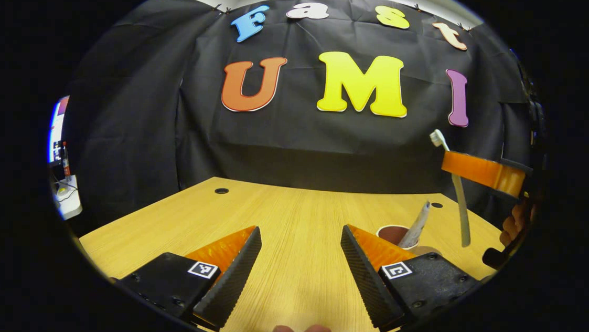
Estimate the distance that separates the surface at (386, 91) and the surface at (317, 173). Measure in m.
0.447 m
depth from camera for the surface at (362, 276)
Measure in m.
0.077 m
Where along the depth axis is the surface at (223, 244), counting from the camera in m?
0.108 m
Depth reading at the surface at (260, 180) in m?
0.662 m
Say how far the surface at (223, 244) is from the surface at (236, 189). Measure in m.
0.476 m
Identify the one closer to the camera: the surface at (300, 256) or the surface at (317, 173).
The surface at (300, 256)
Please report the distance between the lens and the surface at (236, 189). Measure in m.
0.559 m
